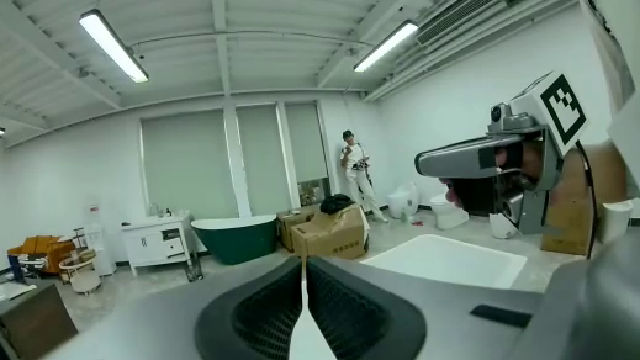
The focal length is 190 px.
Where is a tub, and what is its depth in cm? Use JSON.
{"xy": [237, 241], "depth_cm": 236.8}
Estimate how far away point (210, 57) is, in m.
2.142
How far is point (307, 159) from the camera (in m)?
3.607
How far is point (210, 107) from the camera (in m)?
3.040
